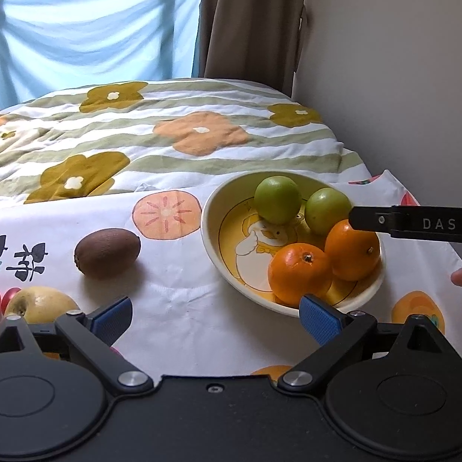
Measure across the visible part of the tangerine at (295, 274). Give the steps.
Actual size ~ 5.8 cm
Edges: (270, 287), (328, 258)
Size in the image = sqrt((328 - 270)**2 + (287 - 258)**2) = 65 px
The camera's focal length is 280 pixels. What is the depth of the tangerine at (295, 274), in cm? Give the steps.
Depth = focal length * actual size / size in the image = 280 * 5.8 / 65 = 25.0 cm
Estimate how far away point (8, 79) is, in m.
1.049
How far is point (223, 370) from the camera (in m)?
0.210
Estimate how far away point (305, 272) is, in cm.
22.6
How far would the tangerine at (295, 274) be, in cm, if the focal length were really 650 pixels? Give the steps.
Depth = focal length * actual size / size in the image = 650 * 5.8 / 65 = 58.0 cm
